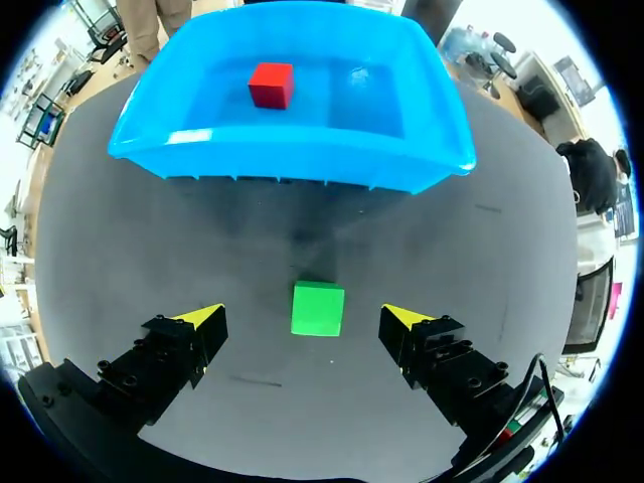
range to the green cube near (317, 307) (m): 0.118
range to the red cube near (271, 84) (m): 0.129
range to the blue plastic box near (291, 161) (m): 0.119
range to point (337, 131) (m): 0.084
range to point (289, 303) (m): 0.146
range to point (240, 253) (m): 0.149
